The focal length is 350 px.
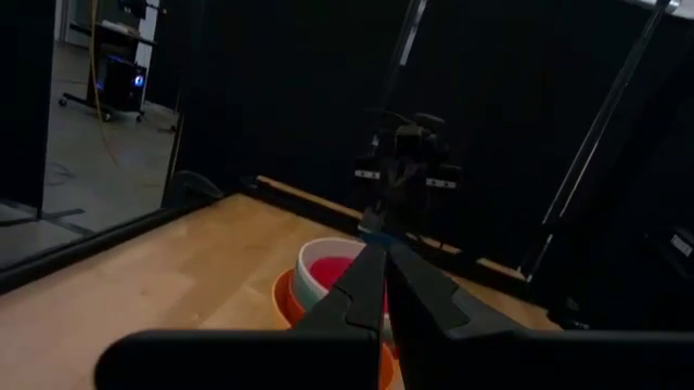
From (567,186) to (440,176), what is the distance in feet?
2.542

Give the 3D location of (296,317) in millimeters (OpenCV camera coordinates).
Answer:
(-51, 114, 334)

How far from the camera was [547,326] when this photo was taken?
660 millimetres

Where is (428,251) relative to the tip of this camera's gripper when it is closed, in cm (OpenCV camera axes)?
(16.6, 10.0, 67.1)

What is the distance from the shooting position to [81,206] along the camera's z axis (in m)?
2.030

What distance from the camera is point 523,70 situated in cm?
106.8

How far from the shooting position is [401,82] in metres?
1.108

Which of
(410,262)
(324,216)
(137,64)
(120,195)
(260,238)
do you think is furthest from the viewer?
(137,64)

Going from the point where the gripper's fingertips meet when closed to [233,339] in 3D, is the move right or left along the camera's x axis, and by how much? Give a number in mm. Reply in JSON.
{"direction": "left", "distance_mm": 22}

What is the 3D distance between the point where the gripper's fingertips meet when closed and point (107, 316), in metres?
0.356

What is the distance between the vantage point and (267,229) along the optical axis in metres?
0.660

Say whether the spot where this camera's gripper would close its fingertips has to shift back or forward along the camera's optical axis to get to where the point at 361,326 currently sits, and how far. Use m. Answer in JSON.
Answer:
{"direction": "back", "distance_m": 0.051}

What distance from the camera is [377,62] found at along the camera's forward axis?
1.085 m

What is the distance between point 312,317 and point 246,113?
116.4cm

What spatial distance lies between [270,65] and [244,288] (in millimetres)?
845

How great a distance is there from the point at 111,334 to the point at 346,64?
3.157 feet

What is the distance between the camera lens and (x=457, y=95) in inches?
43.43

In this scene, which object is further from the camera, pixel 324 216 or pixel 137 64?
pixel 137 64

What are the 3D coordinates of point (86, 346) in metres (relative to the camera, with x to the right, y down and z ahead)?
(-0.233, 0.131, 0.307)

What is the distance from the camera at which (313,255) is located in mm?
410

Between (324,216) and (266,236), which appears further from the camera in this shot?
(324,216)

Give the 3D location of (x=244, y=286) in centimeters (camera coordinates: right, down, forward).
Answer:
(-14.0, 11.8, 46.7)

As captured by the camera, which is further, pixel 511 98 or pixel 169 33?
pixel 169 33

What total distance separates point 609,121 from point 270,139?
1068 mm

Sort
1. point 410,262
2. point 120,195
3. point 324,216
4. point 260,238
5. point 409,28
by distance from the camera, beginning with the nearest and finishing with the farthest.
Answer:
point 410,262 → point 260,238 → point 324,216 → point 409,28 → point 120,195

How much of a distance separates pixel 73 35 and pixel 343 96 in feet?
13.987

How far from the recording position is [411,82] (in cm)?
110.8
